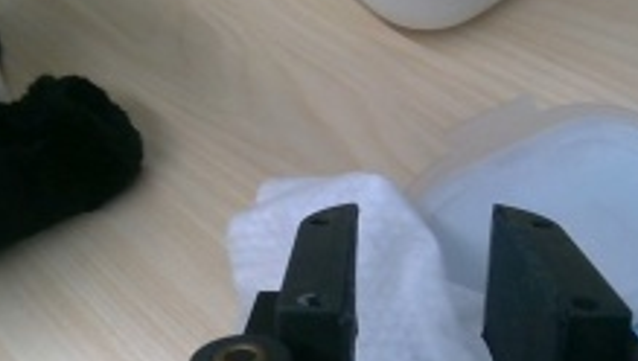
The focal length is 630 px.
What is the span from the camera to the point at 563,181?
0.537 ft

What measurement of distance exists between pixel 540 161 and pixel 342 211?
0.259 feet

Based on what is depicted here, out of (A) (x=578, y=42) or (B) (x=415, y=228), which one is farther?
(A) (x=578, y=42)

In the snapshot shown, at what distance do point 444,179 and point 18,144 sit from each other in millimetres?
141

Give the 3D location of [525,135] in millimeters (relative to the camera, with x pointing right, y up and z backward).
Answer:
(57, 12, -171)

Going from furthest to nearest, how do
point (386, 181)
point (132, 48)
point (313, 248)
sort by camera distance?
point (132, 48)
point (386, 181)
point (313, 248)

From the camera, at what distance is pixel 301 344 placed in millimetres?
74

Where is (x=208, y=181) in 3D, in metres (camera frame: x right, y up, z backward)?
(-0.042, -0.001, -0.248)

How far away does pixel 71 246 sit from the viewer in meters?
0.251

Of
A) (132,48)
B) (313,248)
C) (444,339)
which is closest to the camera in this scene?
(313,248)

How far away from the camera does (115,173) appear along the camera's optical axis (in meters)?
0.241

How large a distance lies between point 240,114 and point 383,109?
58 millimetres

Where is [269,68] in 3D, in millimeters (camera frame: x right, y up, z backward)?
(-20, 46, -265)

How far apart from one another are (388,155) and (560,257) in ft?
0.490

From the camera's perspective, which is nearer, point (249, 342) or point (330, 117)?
point (249, 342)

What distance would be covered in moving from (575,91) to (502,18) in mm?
43

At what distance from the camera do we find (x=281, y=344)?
0.235 ft

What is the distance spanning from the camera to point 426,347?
150mm

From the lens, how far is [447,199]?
17.2cm

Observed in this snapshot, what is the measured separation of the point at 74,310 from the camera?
0.238m

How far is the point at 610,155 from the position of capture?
0.162m

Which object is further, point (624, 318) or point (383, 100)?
point (383, 100)
